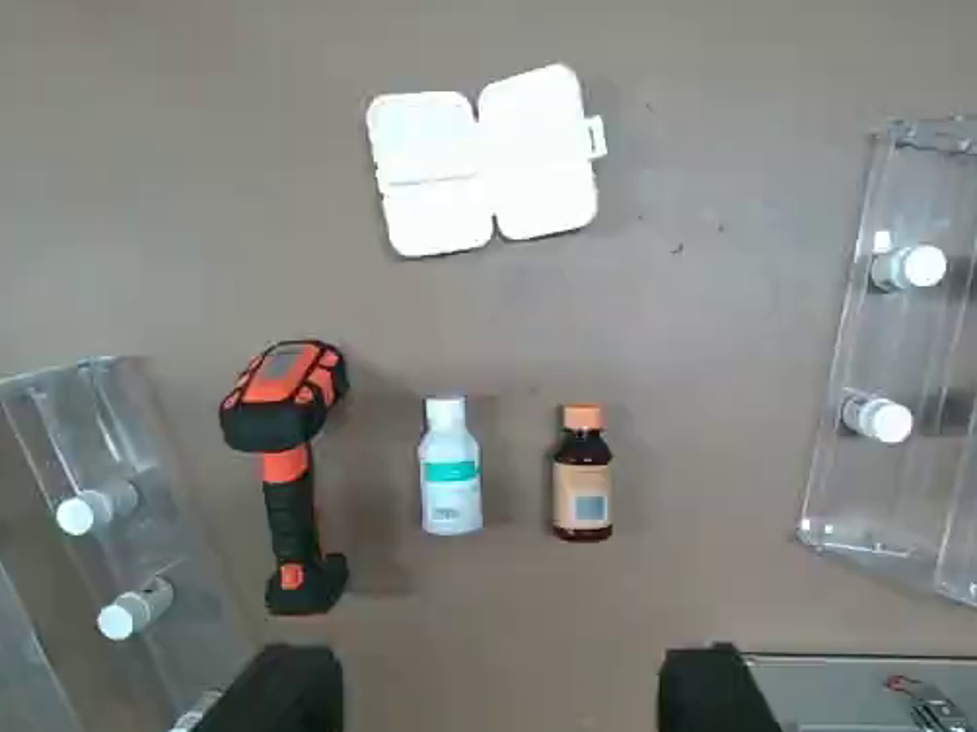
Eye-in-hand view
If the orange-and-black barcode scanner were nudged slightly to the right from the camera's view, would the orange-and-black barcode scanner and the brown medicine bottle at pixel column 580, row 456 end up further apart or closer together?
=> closer together
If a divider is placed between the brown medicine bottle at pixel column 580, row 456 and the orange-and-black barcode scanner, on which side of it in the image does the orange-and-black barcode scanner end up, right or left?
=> left
